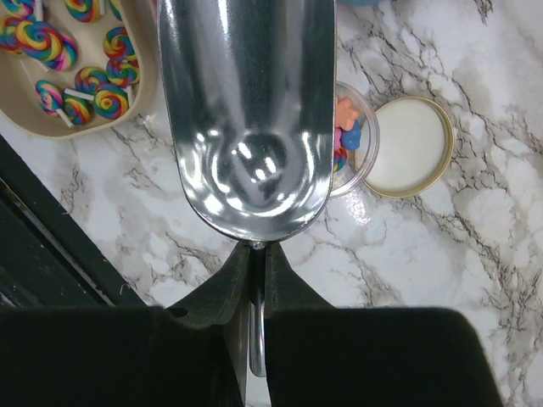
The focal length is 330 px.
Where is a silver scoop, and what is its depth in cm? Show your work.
Location: (247, 111)
Endpoints: (170, 124), (333, 124)
Size in pixels = 333 − 170 = 163 px
Physical size ≈ 5.9 cm
Distance from the camera = focal length × physical size ÷ size in pixels = 330 × 5.9 ÷ 163 = 11.9 cm
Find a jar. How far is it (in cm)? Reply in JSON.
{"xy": [349, 140], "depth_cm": 25.1}
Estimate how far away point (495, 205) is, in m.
0.317
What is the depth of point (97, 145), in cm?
26.9
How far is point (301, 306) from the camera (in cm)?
7.9
